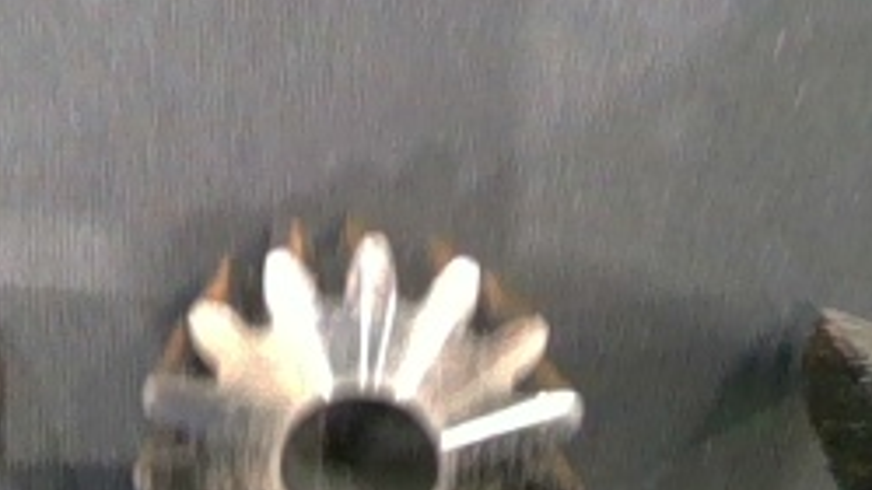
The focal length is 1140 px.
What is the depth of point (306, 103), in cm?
12.0
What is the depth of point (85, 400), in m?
0.130
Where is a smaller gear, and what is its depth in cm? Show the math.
Pixel: (351, 467)
Opposite edges: (150, 437), (562, 460)
Apparent span = sqrt((562 - 150)^2 + (460 - 437)^2) = 413 px
True span ≈ 4.0 cm
Depth = focal length * true span / apparent span = 1140 * 4.0 / 413 = 11.0 cm
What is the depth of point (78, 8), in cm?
11.8
